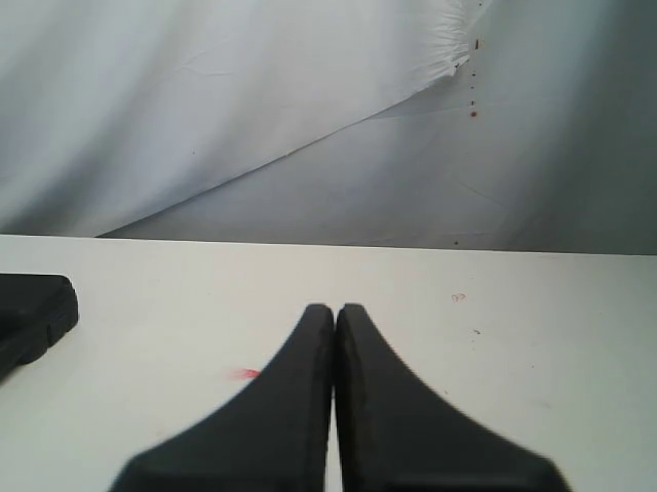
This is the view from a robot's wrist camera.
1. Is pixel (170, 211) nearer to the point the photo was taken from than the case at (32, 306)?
No.
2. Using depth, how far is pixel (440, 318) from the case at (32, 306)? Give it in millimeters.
407 millimeters.
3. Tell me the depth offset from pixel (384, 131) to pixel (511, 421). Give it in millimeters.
-508 millimeters.
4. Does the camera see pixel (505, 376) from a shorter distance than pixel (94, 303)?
Yes.
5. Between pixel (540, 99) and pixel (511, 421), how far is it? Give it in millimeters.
618 millimeters.
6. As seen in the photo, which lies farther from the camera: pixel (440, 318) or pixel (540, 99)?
Pixel (540, 99).
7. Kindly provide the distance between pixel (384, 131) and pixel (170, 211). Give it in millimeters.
471 millimeters.
